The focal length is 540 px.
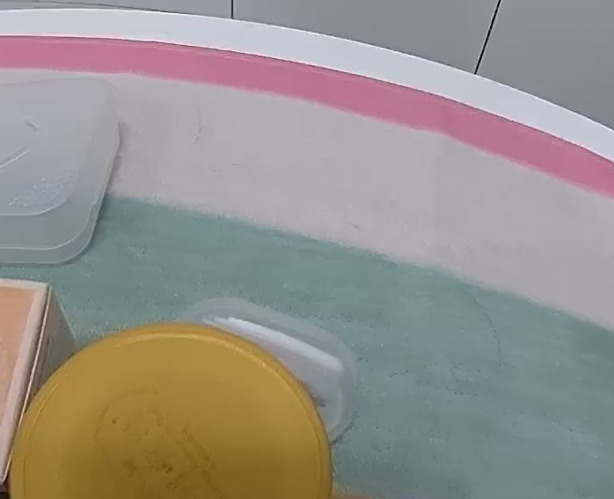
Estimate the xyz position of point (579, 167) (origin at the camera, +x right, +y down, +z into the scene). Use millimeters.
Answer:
(141, -47, 253)

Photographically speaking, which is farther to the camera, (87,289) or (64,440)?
(87,289)

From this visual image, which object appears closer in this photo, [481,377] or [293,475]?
[293,475]

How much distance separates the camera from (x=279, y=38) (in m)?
0.282

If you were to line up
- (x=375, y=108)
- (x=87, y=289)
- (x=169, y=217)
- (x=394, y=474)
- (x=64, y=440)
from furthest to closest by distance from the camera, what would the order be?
(x=375, y=108) → (x=169, y=217) → (x=87, y=289) → (x=394, y=474) → (x=64, y=440)

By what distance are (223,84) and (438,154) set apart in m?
0.103

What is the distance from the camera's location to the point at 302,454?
87mm

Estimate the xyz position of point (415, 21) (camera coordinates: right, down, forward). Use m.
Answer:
(0.208, -0.417, 0.914)

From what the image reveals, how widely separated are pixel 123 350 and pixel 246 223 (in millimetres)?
107

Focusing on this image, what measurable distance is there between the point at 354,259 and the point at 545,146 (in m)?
0.139

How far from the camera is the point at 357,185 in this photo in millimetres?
216

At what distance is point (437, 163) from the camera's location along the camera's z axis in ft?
0.763

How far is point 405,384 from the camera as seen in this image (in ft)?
0.544

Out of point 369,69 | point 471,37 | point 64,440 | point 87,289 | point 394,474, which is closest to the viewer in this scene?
point 64,440

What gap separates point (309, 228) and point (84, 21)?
199 mm

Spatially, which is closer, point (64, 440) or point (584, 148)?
point (64, 440)

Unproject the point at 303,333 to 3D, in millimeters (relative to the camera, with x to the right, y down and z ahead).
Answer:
(-1, 26, 168)

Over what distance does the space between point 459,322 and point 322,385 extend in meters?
0.058

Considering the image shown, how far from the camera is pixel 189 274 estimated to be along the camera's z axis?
0.589ft

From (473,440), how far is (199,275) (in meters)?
0.105

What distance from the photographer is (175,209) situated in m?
0.197

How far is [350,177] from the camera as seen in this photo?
8.61 inches

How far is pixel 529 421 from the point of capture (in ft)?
0.538
